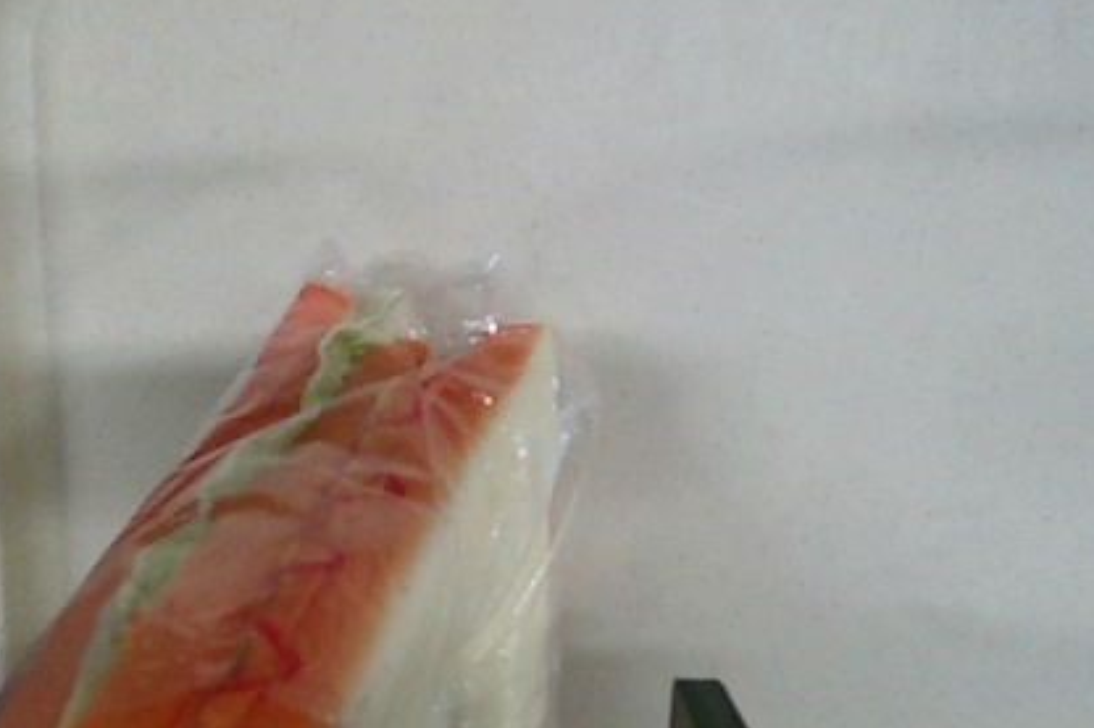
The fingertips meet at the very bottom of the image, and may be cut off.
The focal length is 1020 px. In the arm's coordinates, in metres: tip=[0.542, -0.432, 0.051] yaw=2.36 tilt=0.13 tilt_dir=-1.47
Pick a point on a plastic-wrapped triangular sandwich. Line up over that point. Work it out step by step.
Plastic-wrapped triangular sandwich: pixel (303, 645)
Going straight down, the gripper lands at: (378, 694)
Offset right in the picture ≈ 0.000 m
Offset up in the picture ≈ 0.024 m
Picture right, in the arm's axes = (cos(yaw), sin(yaw)) = (cos(2.36), sin(2.36)) = (-0.710, 0.704)
Picture up, in the arm's axes = (-sin(yaw), cos(yaw)) = (-0.704, -0.710)
Move = offset right · picture right + offset up · picture up = 0.000 · (-0.710, 0.704) + 0.024 · (-0.704, -0.710) = (-0.017, -0.017) m
Target = tip + move = (0.542, -0.432) + (-0.017, -0.017) = (0.525, -0.449) m
Length of the move = √((-0.017)² + (-0.017)²) = 0.024 m
Lined up before the move (within 0.02 m)? 0.024 ≥ 0.02, so no
